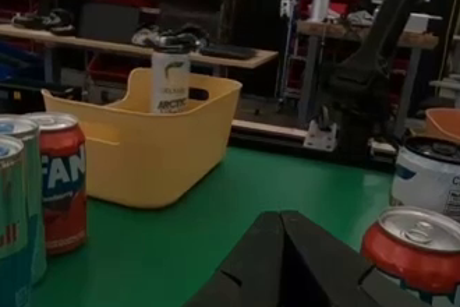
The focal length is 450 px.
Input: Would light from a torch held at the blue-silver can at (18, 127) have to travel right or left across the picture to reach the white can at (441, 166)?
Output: right
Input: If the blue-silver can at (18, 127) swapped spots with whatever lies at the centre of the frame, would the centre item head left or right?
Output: left
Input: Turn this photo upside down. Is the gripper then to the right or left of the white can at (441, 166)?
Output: right
